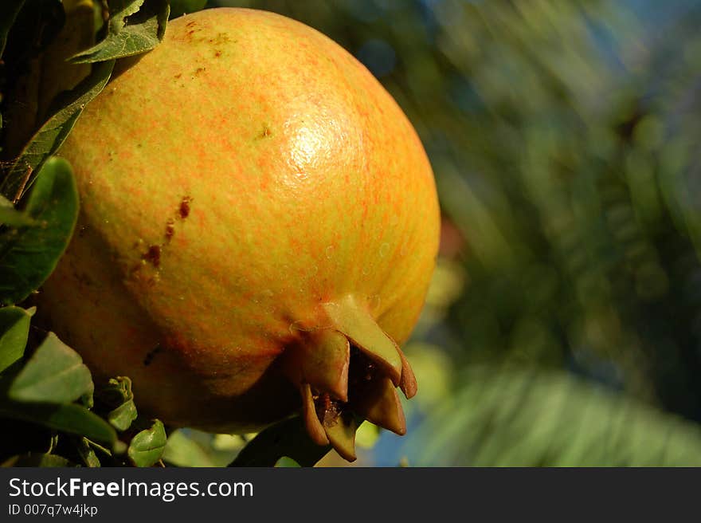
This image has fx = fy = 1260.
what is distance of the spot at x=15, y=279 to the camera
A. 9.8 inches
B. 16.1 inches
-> A. 9.8 inches
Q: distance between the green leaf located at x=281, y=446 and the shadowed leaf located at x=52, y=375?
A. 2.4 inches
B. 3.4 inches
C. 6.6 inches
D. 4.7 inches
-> B. 3.4 inches
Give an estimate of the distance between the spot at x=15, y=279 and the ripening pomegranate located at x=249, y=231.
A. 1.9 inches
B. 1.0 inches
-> A. 1.9 inches
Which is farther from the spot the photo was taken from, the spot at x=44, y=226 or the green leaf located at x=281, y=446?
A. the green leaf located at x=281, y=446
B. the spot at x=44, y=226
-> A. the green leaf located at x=281, y=446
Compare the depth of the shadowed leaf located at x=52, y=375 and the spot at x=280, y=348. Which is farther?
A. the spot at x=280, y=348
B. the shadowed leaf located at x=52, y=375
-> A. the spot at x=280, y=348
